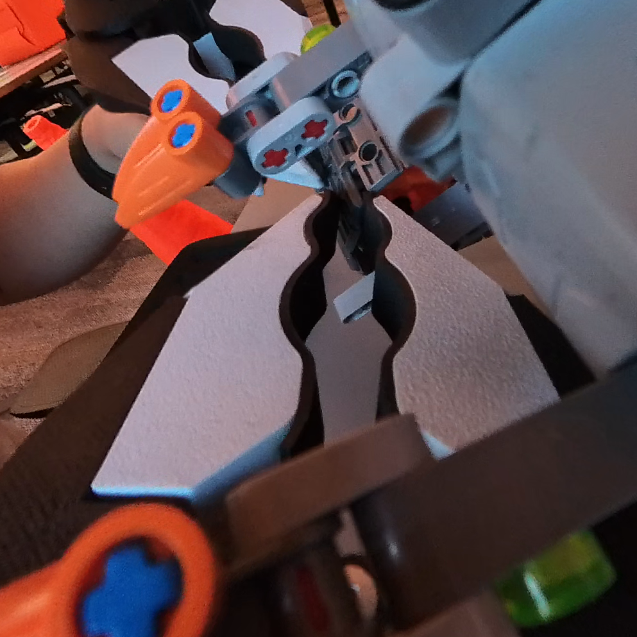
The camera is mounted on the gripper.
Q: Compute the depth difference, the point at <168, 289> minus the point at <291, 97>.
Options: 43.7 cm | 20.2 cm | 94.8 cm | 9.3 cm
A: 20.2 cm
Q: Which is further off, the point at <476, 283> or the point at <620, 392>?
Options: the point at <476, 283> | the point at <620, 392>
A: the point at <476, 283>
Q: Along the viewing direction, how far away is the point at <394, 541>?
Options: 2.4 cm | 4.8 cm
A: 4.8 cm
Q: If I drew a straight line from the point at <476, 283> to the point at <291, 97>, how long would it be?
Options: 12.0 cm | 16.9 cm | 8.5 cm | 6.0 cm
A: 6.0 cm
